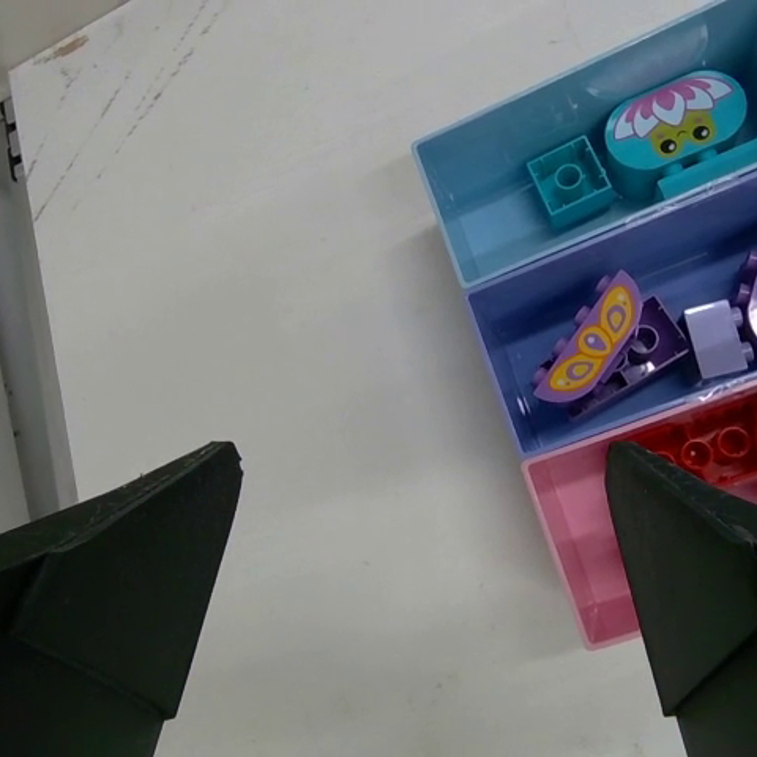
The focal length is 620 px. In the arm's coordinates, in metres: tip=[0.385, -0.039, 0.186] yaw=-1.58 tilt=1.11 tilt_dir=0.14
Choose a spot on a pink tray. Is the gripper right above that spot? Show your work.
Pink tray: at (565, 480)
Spot straight below the gripper: (525, 484)
Gap right in the picture ≈ 0.020 m
Gap up in the picture ≈ 0.002 m
Picture right, in the arm's axes = (cos(yaw), sin(yaw)) = (cos(-1.58), sin(-1.58)) = (-0.009, -1.000)
Picture up, in the arm's axes = (-sin(yaw), cos(yaw)) = (1.000, -0.009)
Move = gap right * picture right + gap up * picture up = 0.020 * (-0.009, -1.000) + 0.002 * (1.000, -0.009) = (0.002, -0.020) m
Goal = tip + move = (0.385, -0.039) + (0.002, -0.020) = (0.387, -0.059) m
Distance to move = sqrt(0.002^2 + (-0.020)^2) = 0.02010 m
Lined up (within 0.02 m)? 0.02010 >= 0.02, so no
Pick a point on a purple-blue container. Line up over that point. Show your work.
Purple-blue container: at (683, 253)
Spot straight below the gripper: (525, 484)
Gap right in the picture ≈ 0.081 m
Gap up in the picture ≈ 0.106 m
Picture right, in the arm's axes = (cos(yaw), sin(yaw)) = (cos(-1.58), sin(-1.58)) = (-0.009, -1.000)
Picture up, in the arm's axes = (-sin(yaw), cos(yaw)) = (1.000, -0.009)
Move = gap right * picture right + gap up * picture up = 0.081 * (-0.009, -1.000) + 0.106 * (1.000, -0.009) = (0.105, -0.082) m
Goal = tip + move = (0.385, -0.039) + (0.105, -0.082) = (0.490, -0.121) m
Distance to move = sqrt(0.105^2 + (-0.082)^2) = 0.133 m
Lined up already (within 0.02 m)? 0.133 >= 0.02, so no
